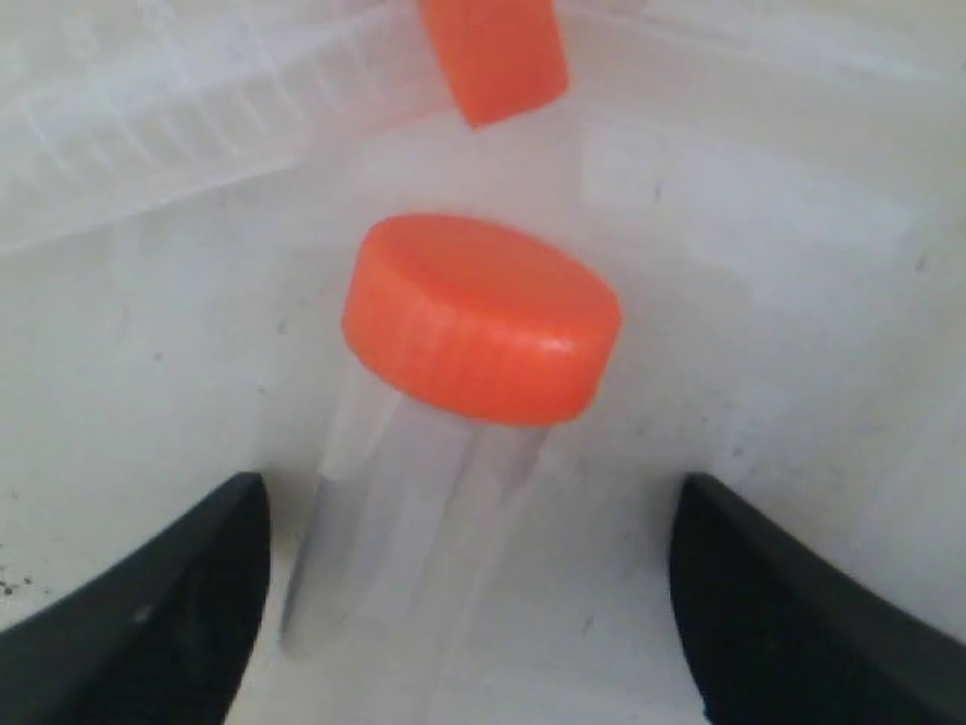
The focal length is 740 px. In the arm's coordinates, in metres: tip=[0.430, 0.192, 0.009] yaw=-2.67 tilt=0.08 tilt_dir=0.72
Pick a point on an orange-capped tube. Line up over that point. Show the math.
Orange-capped tube: at (480, 333)
Spot straight below the gripper: (480, 498)
Offset right in the image ≈ 0.001 m
Offset up in the image ≈ 0.042 m
Image right, in the arm's axes = (cos(yaw), sin(yaw)) = (cos(-2.67), sin(-2.67)) = (-0.891, -0.454)
Image up, in the arm's axes = (-sin(yaw), cos(yaw)) = (0.454, -0.891)
Move = offset right × image right + offset up × image up = 0.001 × (-0.891, -0.454) + 0.042 × (0.454, -0.891) = (0.018, -0.038) m
Goal = tip + move = (0.430, 0.192) + (0.018, -0.038) = (0.448, 0.154) m
Length of the move = √(0.018² + (-0.038)²) = 0.042 m
Already lined up (within 0.02 m)? 0.042 ≥ 0.02, so no
